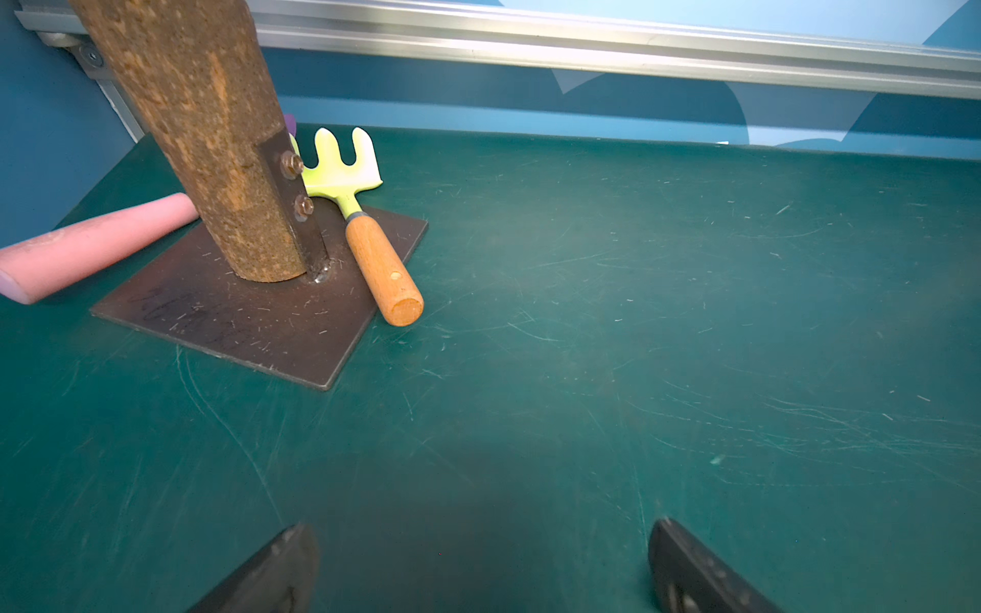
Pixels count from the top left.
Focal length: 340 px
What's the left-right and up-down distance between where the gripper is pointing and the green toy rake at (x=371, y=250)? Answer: Left: 65 mm / up: 33 mm.
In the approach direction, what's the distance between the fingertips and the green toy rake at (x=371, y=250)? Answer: Approximately 129 mm.
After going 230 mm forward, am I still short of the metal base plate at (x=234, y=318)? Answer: No.
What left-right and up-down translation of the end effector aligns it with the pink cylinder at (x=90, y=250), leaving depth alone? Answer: Left: 220 mm / up: 35 mm.
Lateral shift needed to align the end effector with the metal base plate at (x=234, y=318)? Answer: Left: 137 mm.
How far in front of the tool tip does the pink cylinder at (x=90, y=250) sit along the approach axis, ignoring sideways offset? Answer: Approximately 125 mm.
